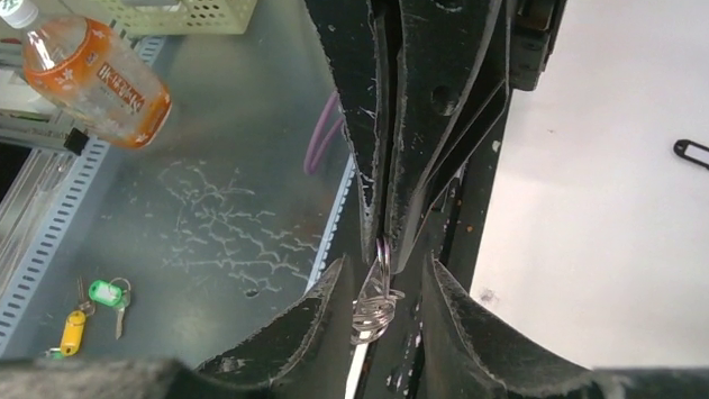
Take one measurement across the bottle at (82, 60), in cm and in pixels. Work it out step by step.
Actual span ≈ 9.7 cm
Endpoints: (54, 101), (107, 27)
Apparent span = √((107 - 54)² + (101 - 27)²) = 91 px
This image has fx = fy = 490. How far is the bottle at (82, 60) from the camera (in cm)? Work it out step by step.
Distance from the camera = focal length × actual span / apparent span = 490 × 9.7 / 91 = 52.2 cm
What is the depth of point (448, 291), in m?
0.11
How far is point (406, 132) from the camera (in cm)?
13.8
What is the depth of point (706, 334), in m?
0.42
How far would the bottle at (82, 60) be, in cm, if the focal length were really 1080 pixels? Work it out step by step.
Distance from the camera = focal length × actual span / apparent span = 1080 × 9.7 / 91 = 115.1 cm
